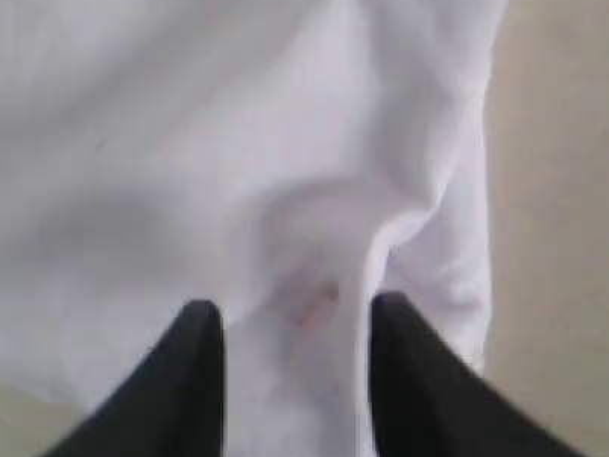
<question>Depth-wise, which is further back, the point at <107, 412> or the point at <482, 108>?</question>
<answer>the point at <482, 108></answer>
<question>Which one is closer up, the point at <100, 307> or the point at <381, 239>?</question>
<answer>the point at <381, 239></answer>
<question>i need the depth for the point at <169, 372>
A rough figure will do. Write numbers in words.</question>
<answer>nine centimetres</answer>
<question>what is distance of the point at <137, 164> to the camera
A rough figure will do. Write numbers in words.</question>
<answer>eighteen centimetres</answer>
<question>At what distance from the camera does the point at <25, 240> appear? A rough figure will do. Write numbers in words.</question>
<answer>twenty centimetres</answer>
